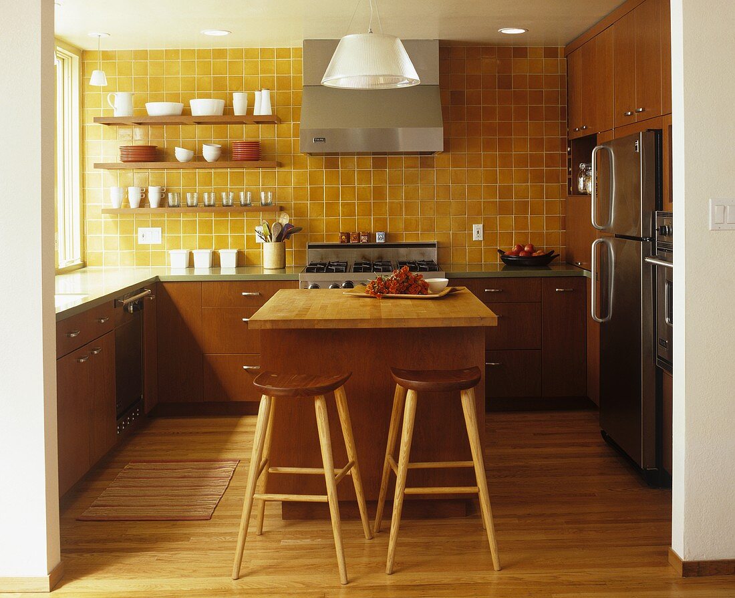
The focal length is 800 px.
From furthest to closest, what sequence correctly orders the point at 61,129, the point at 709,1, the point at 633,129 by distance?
the point at 61,129, the point at 633,129, the point at 709,1

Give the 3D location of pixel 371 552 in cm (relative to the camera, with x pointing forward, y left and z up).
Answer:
(293, -2, -92)

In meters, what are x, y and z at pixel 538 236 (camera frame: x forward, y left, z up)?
(5.54, -1.18, 0.43)

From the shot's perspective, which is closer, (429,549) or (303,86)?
(429,549)

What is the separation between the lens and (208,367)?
4922 millimetres

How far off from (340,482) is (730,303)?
5.25ft

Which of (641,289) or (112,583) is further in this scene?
(641,289)

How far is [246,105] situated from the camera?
5223 millimetres

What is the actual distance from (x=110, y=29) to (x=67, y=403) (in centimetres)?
250

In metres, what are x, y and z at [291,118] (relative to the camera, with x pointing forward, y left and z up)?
(5.41, 0.51, 1.21)

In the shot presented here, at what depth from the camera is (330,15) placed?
450 centimetres

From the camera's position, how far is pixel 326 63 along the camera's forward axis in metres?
5.09

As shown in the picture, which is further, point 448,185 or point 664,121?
point 448,185

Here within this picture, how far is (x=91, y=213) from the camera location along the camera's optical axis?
5434mm

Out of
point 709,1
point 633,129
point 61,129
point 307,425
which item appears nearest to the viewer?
point 709,1

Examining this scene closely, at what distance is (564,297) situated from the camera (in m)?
4.96

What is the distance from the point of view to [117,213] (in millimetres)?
5219

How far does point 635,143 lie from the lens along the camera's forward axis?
3.70 m

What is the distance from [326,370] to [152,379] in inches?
77.4

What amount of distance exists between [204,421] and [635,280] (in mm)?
2629

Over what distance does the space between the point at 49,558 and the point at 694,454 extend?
7.18 feet

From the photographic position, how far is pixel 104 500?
3.51m

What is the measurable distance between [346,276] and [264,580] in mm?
2432
